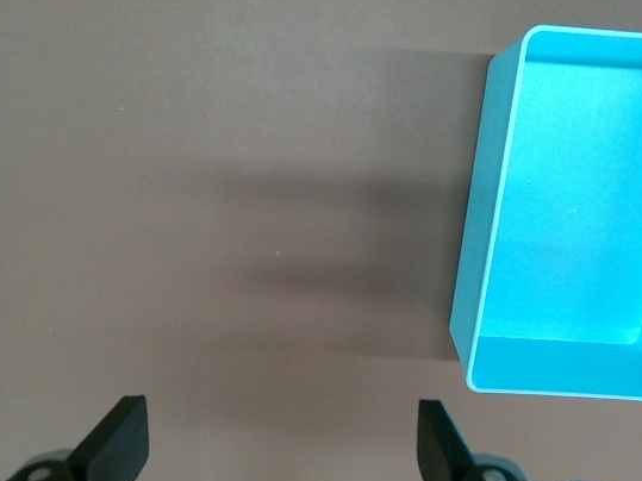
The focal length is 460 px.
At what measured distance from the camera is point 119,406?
13.9 centimetres

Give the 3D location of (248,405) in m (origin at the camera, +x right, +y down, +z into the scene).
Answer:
(-0.087, 0.199, 0.552)

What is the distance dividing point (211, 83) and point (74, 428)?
446mm

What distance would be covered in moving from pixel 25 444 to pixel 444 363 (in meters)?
0.528

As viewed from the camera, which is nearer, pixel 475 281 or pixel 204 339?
pixel 475 281

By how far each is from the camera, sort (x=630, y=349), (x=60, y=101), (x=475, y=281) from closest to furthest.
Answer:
(x=475, y=281) < (x=60, y=101) < (x=630, y=349)

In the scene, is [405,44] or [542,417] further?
[542,417]

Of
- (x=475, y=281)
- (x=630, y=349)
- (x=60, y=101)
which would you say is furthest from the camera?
(x=630, y=349)

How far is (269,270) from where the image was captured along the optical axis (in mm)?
509

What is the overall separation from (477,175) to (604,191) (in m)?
0.146

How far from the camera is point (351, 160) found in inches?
18.87

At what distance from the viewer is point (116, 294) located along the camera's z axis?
517 millimetres

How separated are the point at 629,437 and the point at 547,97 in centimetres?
42.9

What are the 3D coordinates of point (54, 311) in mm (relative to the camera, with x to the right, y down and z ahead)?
(-306, 81, 521)

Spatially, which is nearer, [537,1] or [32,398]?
[537,1]

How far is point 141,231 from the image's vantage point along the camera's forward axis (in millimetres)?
498

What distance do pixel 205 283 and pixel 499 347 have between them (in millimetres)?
334

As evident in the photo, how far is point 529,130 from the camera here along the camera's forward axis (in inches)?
18.58

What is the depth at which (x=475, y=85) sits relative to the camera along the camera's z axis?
46.1cm

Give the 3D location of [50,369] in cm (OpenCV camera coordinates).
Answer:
(-32.2, 15.4, 54.0)

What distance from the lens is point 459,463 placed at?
0.114 metres

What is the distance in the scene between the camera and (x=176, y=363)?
0.538 meters

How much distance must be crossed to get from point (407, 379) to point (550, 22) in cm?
40.7
